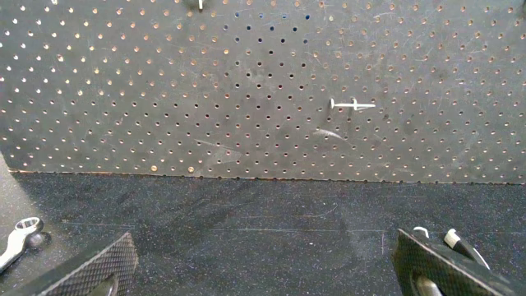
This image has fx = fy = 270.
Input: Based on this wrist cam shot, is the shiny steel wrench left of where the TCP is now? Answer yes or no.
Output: yes
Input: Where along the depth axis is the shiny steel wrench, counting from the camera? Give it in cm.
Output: ~29.6 centimeters
